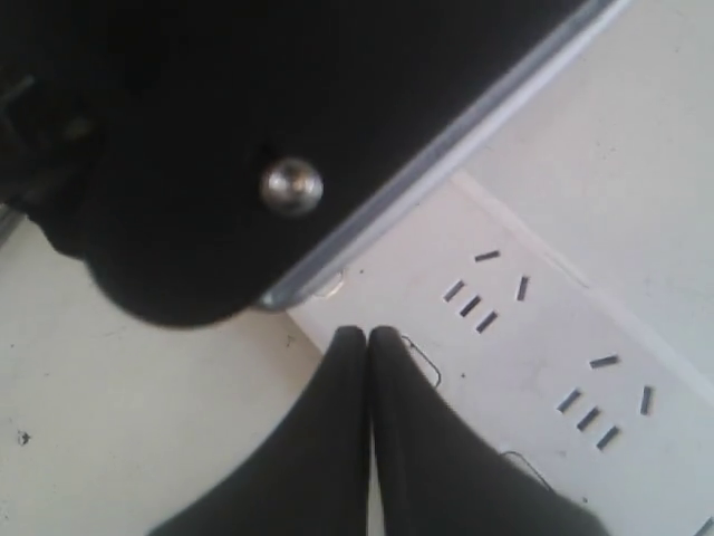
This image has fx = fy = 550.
distance from camera to the point at (70, 431)? 200 millimeters
distance from camera to the point at (46, 332)? 215 millimeters
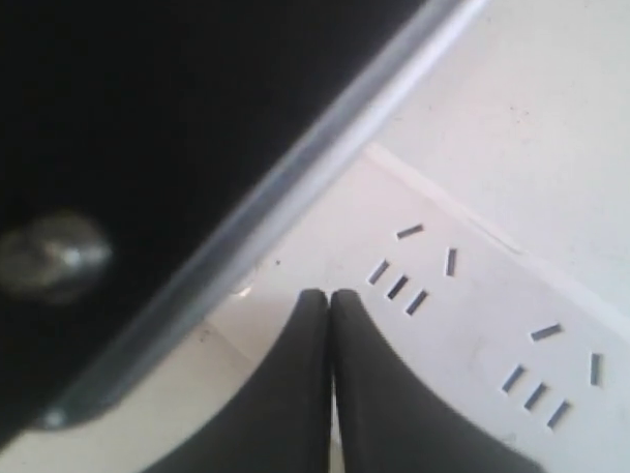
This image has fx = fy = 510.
distance from camera to the power strip at (475, 321)? 160 millimeters
distance from camera to the point at (354, 76)? 173 millimeters
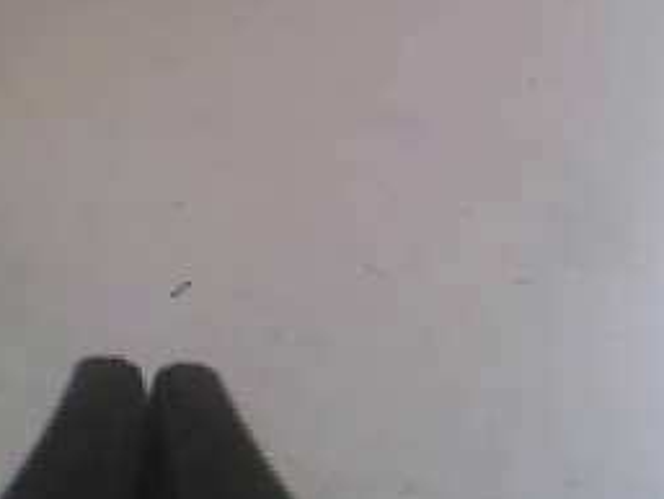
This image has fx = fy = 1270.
distance from camera to the point at (520, 84)? 433 millimeters
distance from camera to the point at (275, 376)? 326 millimeters
